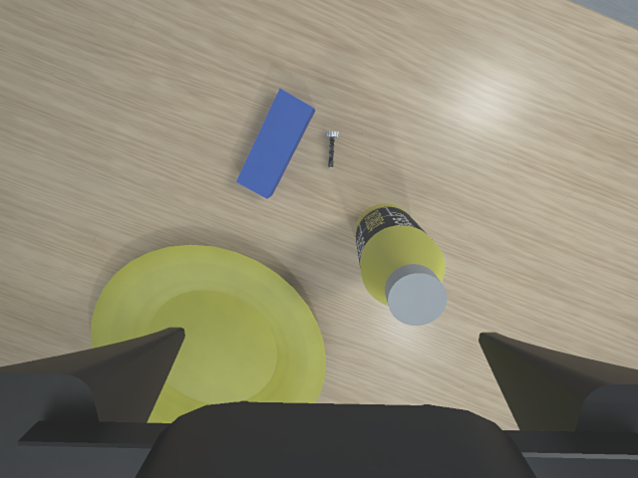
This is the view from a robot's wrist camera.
* **farther one between the bolt at column 331, row 145 and the plate at column 222, row 326:** The plate
* **the bottle at column 401, row 264 distance from lens:** 0.182 metres
* **measured distance the bottle at column 401, row 264 to the block at column 275, row 143:** 0.142 metres
